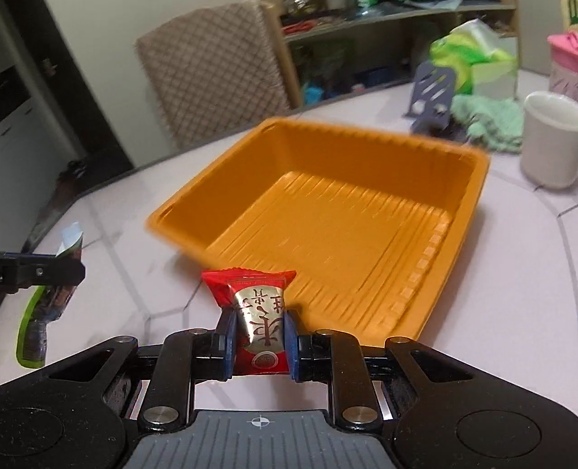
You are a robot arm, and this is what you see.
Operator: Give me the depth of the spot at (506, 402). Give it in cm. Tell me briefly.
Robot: In this image, the depth of the spot at (506, 402) is roughly 5.5 centimetres.
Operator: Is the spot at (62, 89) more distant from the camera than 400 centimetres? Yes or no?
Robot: no
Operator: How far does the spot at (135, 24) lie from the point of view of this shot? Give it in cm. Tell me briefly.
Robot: Along the camera's viewing axis, the spot at (135, 24) is 103.4 centimetres out.
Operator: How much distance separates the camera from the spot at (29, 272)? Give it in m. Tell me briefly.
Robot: The camera is separated from the spot at (29, 272) by 0.156 metres.
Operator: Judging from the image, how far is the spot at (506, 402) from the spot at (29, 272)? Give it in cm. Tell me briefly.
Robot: The distance separating the spot at (506, 402) and the spot at (29, 272) is roughly 22.2 centimetres.
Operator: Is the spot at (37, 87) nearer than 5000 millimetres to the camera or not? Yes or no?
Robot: yes
